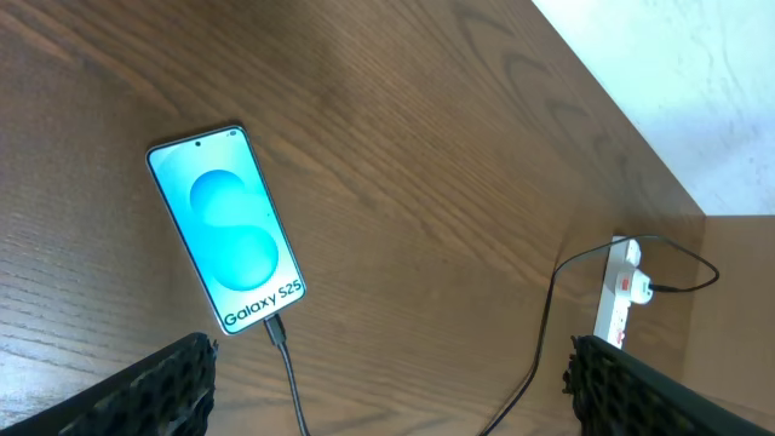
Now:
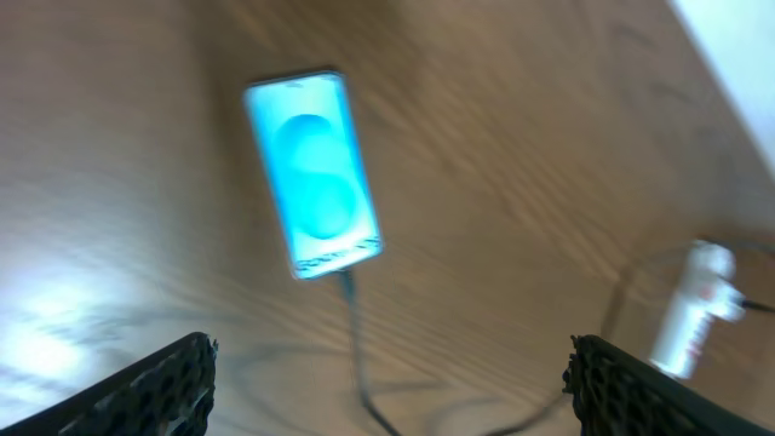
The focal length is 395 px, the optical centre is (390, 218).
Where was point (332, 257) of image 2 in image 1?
[257, 307]
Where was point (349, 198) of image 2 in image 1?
[270, 247]
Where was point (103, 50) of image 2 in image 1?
out of view
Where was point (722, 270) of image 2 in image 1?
[635, 261]
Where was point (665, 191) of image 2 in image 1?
[576, 196]
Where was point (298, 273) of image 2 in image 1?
[224, 328]
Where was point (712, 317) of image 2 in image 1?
[631, 304]
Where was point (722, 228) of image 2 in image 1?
[631, 220]
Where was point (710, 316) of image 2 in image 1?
[630, 303]
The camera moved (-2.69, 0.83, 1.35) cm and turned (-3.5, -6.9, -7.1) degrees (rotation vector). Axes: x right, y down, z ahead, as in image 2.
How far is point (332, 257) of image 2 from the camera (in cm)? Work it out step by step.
In image 1: (257, 307)
Lens distortion: small
Without the rotation = (257, 307) rotated by (3.5, 6.9, 7.1) degrees = (301, 266)
Parallax in x = 301 - 332 = -31 px
Pixels from centre = 301 - 390 = -89 px
Depth = (focal length × move right - pixels from centre × move ahead) / parallax = (395 × (-2.69) - (-89) × 1.35) / (-31) = (-1062.55 - (-120.15)) / (-31) = -942.4 / (-31) = 30.4 cm
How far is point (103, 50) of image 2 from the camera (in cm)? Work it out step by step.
In image 1: out of view, so can't triangulate
Depth by eye ≈ 22.8 cm
